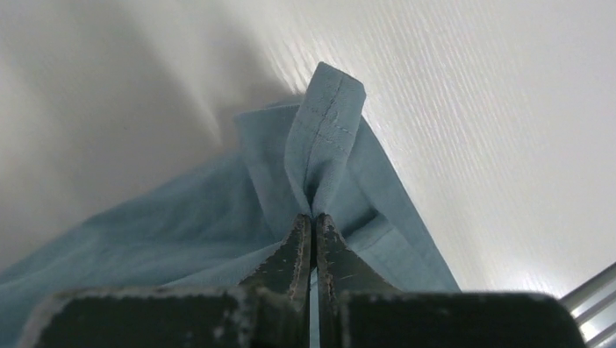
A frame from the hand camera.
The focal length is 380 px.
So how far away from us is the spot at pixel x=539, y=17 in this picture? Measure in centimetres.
~23.2 cm.
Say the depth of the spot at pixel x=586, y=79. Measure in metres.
~0.248 m.
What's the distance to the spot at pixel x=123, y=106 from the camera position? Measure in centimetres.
~19.6 cm.
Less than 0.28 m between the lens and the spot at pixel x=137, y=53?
Yes.
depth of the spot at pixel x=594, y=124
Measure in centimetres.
~25.7 cm.
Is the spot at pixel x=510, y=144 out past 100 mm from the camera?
Yes.
